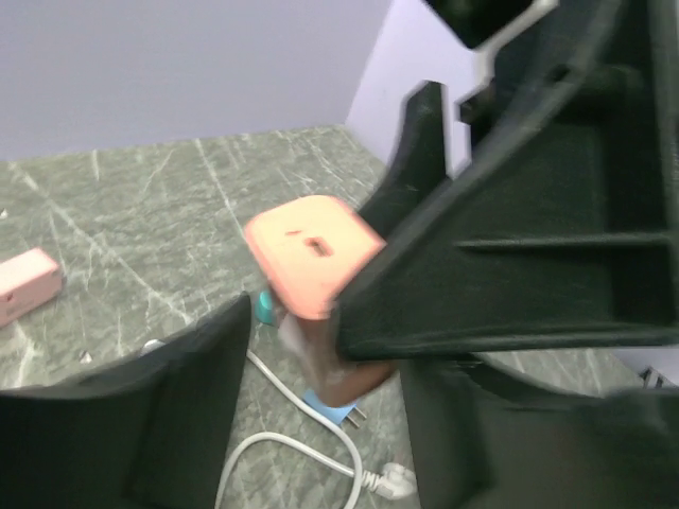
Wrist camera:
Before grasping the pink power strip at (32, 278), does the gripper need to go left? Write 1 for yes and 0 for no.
1
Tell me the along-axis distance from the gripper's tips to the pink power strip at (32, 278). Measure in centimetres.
11.9 centimetres
